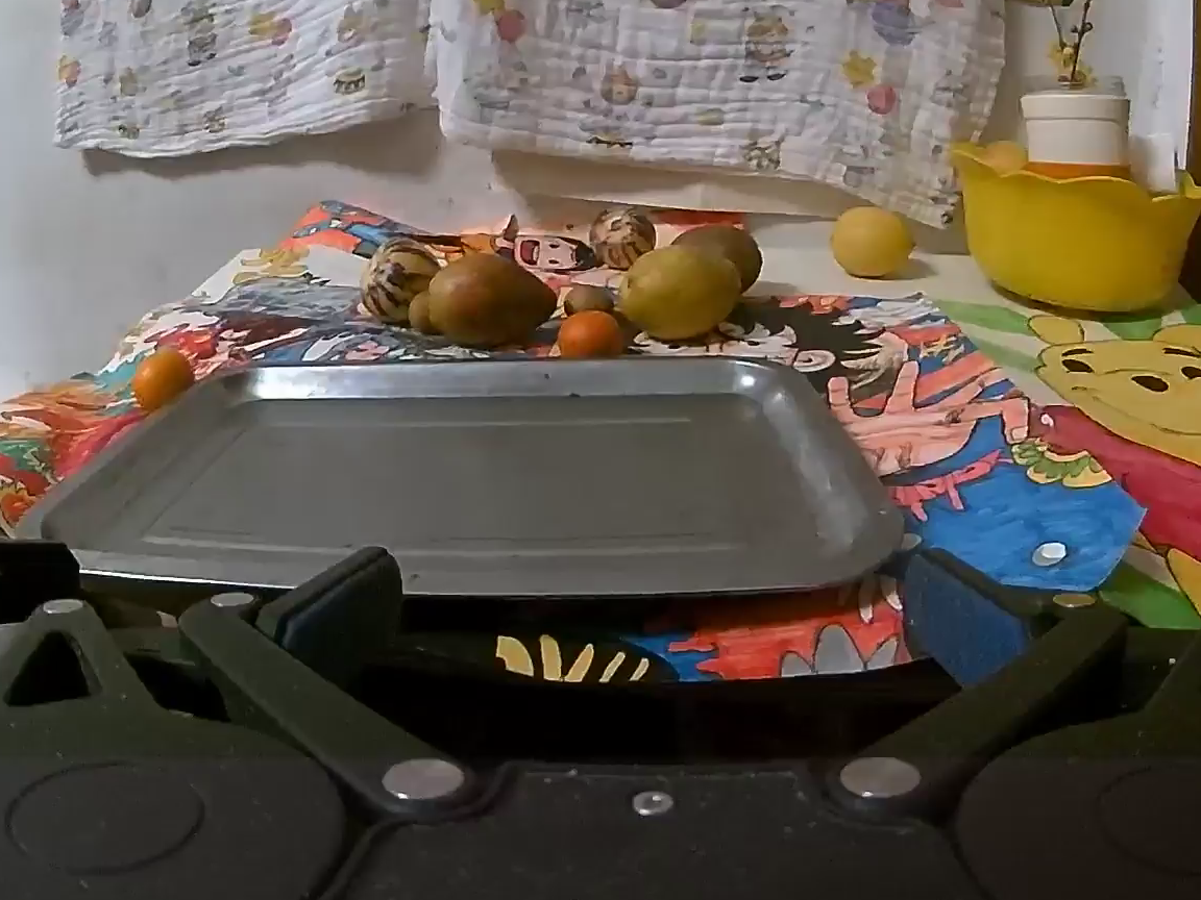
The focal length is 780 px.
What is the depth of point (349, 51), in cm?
61.3
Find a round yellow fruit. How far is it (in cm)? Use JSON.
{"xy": [873, 244], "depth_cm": 56.6}
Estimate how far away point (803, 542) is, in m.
0.244
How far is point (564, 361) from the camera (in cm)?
38.3
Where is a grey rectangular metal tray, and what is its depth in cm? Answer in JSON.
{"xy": [519, 478], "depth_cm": 29.6}
